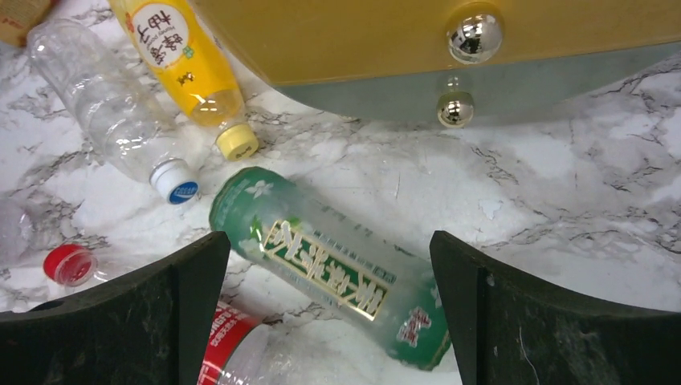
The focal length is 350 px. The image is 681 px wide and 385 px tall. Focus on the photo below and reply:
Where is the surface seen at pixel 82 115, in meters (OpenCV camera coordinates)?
(-0.233, -0.071, 0.307)

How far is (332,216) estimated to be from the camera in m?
0.229

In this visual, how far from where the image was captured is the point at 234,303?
289 mm

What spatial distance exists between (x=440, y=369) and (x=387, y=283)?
9.5 centimetres

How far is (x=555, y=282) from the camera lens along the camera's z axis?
0.239 meters

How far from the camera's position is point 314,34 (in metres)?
0.156

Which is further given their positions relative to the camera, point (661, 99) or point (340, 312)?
point (661, 99)

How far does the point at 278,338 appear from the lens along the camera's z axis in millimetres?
276

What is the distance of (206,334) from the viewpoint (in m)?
0.126

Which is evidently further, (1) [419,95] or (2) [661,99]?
(2) [661,99]

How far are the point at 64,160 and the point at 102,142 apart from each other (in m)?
0.096

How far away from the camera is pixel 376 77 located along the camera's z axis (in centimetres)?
19.0

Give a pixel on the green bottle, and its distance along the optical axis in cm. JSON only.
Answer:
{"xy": [265, 212], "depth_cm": 22.6}

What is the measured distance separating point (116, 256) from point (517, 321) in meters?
0.352

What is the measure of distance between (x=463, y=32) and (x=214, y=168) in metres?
0.244

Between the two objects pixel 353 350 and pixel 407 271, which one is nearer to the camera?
pixel 407 271

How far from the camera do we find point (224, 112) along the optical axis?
28.1 centimetres

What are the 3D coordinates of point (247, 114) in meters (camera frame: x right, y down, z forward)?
(-0.086, -0.073, 0.313)
